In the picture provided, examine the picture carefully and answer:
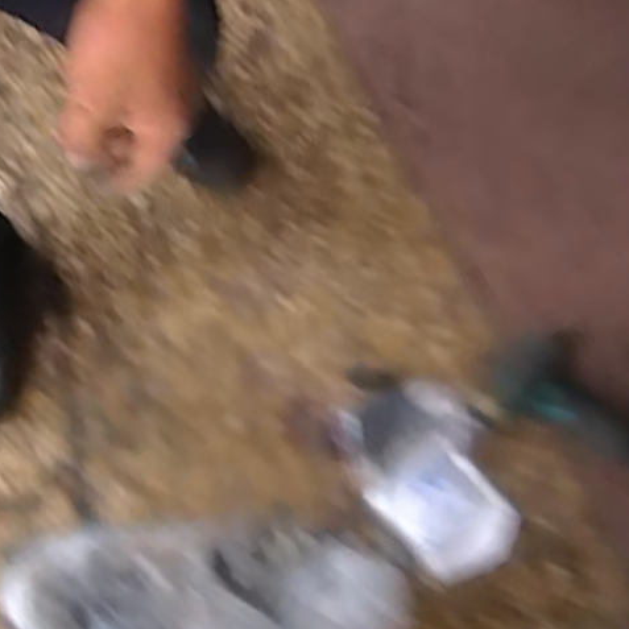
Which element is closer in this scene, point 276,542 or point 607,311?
point 276,542

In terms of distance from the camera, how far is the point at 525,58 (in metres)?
1.421

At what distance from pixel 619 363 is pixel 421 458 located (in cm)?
29.6

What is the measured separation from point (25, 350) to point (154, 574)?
13.26 inches

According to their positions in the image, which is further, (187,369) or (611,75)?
(611,75)

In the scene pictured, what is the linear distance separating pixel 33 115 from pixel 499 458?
31.67 inches

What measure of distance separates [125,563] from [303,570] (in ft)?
0.722

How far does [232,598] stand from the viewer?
3.469 ft

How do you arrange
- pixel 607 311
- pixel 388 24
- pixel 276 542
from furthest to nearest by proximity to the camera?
pixel 388 24, pixel 607 311, pixel 276 542

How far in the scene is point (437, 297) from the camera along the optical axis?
4.032ft

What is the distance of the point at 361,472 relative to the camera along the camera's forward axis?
1.149 m

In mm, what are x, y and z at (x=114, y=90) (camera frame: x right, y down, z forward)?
(-102, -114, 435)

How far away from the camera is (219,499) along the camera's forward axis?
1.119m

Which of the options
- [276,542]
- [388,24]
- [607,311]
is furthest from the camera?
[388,24]

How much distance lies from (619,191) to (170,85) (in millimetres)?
1021

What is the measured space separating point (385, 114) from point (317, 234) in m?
0.222

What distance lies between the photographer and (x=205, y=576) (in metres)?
1.073

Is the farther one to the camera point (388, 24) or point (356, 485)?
point (388, 24)

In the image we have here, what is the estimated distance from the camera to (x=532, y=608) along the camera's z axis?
1.152m

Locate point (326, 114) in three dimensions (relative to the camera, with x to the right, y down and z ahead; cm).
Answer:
(1.6, -29.6, 129.6)

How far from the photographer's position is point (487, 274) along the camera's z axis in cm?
124.2

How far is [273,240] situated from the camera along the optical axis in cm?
123.4

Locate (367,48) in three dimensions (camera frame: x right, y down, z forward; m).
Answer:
(0.079, -0.406, 1.342)
